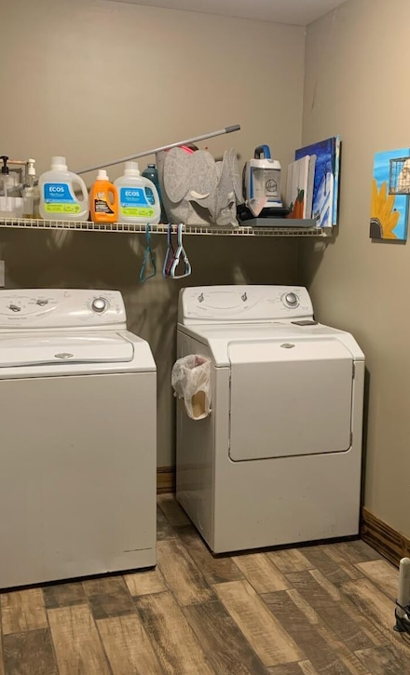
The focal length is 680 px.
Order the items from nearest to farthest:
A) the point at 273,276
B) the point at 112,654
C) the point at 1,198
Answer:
the point at 112,654 → the point at 1,198 → the point at 273,276

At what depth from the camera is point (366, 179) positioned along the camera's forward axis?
2873mm

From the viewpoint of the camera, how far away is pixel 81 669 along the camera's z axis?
205 centimetres

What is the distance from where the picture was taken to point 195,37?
3.18m

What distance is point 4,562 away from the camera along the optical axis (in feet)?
7.98

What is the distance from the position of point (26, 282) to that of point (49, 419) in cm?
89

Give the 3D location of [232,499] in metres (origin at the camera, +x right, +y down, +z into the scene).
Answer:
(0.11, 0.65, 2.72)

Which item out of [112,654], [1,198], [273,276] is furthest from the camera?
[273,276]

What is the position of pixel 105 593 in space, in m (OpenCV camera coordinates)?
(-0.36, 0.94, 2.47)

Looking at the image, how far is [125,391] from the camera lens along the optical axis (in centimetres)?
249

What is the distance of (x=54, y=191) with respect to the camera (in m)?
2.78

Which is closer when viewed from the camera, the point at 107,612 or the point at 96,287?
the point at 107,612

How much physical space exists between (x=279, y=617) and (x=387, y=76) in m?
2.09

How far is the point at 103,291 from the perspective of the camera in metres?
2.98

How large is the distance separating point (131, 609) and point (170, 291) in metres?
1.50

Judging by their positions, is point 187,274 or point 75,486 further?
point 187,274

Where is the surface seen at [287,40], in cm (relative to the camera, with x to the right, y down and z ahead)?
(40, -145, 333)

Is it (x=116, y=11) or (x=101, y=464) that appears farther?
(x=116, y=11)

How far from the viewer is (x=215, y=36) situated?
3209mm

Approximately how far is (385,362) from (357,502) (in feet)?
2.01

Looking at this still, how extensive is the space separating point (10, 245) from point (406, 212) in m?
1.69

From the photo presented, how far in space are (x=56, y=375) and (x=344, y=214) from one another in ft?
4.91

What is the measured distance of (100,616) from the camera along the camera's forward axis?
232 cm
